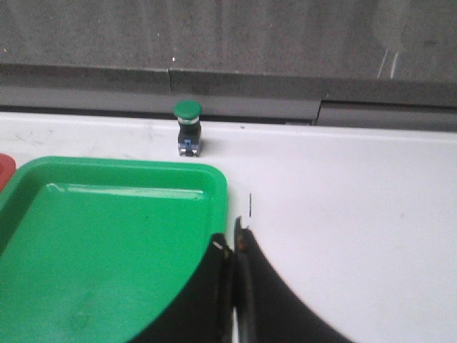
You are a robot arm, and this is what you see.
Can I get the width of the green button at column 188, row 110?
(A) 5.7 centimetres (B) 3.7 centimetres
(B) 3.7 centimetres
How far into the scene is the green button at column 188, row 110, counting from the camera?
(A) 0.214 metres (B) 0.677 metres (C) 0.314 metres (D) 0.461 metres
(D) 0.461 metres
